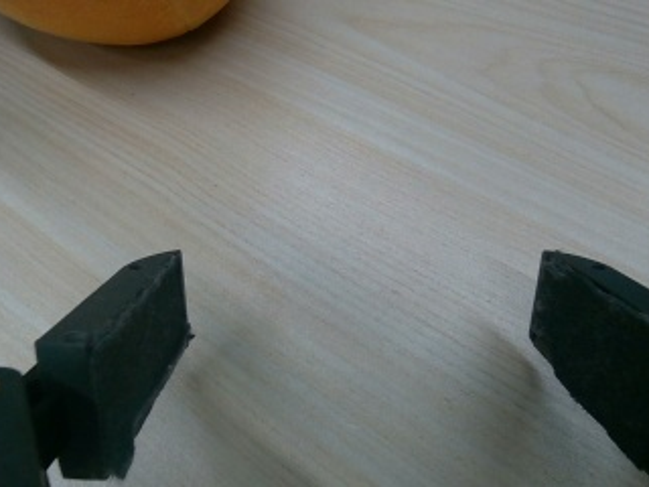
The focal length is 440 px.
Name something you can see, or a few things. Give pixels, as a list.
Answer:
- plush toy [106,15]

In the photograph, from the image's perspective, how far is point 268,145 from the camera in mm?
142

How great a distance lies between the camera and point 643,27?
0.17 metres

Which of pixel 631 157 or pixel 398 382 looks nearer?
pixel 398 382

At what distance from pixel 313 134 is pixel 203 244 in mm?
51

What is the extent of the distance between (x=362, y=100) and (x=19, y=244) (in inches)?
4.52

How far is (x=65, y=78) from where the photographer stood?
16.1 centimetres

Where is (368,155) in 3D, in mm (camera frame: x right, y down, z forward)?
(14, -28, 139)

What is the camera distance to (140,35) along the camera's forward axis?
148mm

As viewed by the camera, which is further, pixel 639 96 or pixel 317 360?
pixel 639 96

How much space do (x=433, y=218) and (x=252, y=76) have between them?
8.5 centimetres

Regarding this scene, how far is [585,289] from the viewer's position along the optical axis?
0.08 meters

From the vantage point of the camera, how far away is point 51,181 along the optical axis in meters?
0.14

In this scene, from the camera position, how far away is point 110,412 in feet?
0.20

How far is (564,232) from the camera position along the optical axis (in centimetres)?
12.3

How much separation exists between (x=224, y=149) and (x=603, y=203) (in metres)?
0.12

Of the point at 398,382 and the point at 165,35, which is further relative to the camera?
the point at 165,35

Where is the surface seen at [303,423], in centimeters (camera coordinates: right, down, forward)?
(-0.5, 4.0, 9.8)
